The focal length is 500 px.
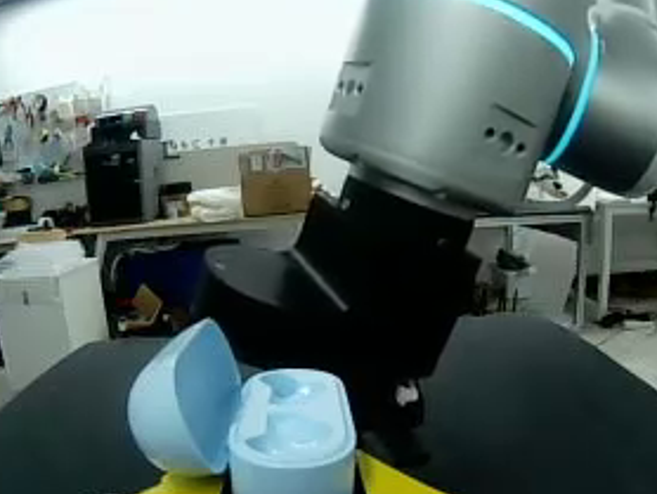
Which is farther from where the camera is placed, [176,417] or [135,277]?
[135,277]

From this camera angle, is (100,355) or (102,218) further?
(102,218)

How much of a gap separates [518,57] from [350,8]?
122.66 inches

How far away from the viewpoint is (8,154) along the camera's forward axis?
300.3 cm

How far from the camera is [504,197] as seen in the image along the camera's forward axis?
18.8cm

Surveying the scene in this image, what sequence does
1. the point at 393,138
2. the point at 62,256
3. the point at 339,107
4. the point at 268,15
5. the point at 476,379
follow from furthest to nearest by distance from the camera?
the point at 268,15 > the point at 62,256 > the point at 476,379 > the point at 339,107 > the point at 393,138

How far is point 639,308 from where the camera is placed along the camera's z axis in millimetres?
2868

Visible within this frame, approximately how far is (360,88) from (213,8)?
10.514ft

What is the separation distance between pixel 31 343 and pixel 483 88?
2345 mm

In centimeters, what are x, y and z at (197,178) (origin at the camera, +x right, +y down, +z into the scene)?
(-79.4, -42.2, 295.1)

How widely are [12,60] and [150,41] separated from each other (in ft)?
3.703

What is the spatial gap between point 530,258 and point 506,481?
273.9 centimetres

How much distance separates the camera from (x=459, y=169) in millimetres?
177

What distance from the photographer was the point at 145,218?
261.6 cm

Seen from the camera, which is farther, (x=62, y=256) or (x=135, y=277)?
(x=135, y=277)

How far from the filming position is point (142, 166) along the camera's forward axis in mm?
2556

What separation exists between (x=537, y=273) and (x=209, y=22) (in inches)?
101.12

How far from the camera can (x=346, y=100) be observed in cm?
19.8

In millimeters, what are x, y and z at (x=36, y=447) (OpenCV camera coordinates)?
(-269, 185, 377)

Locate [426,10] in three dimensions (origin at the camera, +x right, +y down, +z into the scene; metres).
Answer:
(0.037, -0.088, 0.170)

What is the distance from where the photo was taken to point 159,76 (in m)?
2.975

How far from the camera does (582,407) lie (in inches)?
16.18

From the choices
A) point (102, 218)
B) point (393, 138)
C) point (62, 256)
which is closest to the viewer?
point (393, 138)
